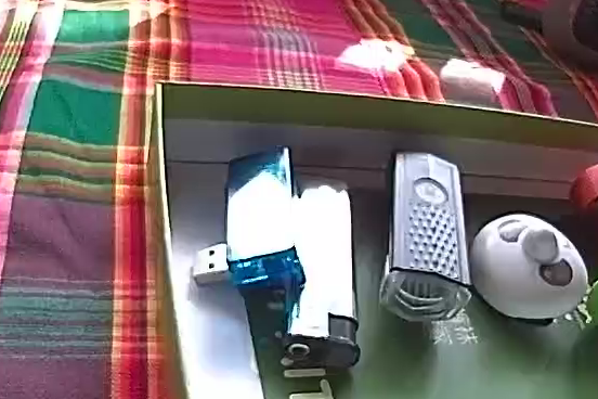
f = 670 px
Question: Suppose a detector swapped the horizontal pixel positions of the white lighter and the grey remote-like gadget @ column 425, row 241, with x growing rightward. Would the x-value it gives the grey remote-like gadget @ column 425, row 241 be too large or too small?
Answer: too small

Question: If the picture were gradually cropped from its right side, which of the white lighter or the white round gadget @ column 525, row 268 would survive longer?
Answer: the white lighter

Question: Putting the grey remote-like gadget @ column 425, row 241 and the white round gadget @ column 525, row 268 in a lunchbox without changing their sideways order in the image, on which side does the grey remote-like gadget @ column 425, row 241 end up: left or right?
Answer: left

